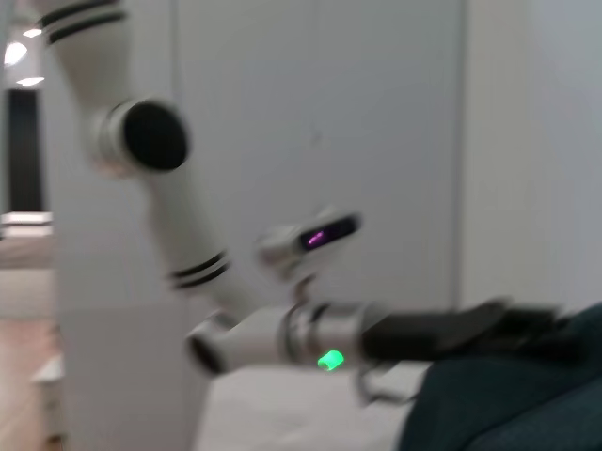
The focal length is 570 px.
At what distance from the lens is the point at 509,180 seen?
124.2 cm

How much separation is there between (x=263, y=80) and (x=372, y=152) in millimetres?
348

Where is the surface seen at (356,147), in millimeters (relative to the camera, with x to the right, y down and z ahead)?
(134, -219, 1534)

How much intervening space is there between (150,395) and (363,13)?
1258 mm

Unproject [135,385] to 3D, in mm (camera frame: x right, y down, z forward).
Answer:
(-518, 478, 1735)

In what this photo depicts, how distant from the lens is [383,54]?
1502mm

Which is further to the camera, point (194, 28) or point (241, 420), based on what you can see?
point (194, 28)

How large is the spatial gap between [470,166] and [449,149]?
0.244ft

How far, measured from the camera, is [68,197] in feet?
5.316

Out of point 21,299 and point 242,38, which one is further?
point 21,299

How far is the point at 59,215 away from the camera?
5.356ft

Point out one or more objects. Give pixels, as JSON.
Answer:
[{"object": "bag", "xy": [508, 405]}]

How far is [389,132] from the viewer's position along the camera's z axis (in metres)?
1.525

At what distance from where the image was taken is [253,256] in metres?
1.604

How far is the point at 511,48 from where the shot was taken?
1.237m

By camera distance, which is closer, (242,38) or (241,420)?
(241,420)

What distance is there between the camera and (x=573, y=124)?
0.959m

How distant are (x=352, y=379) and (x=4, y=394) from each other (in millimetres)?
2470
